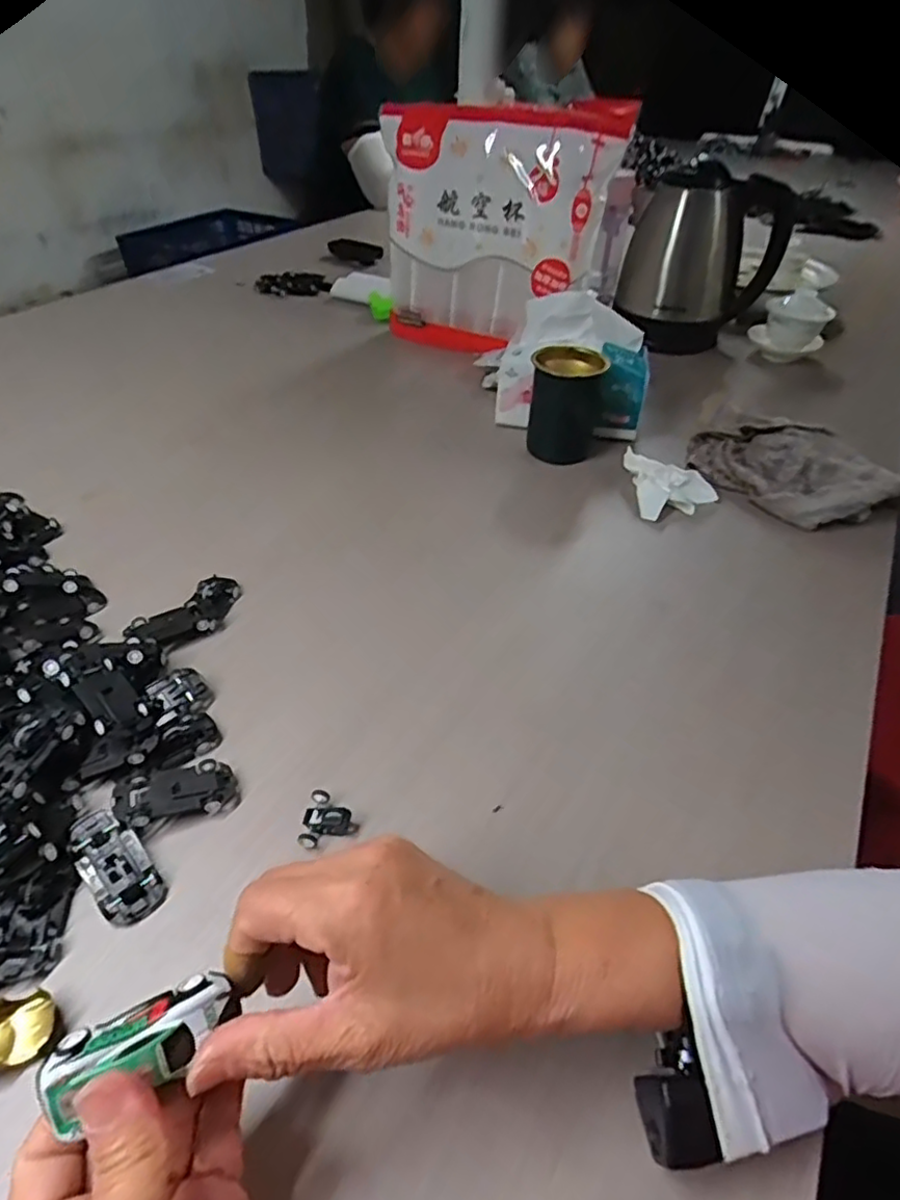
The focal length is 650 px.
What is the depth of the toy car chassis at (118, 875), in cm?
35.3
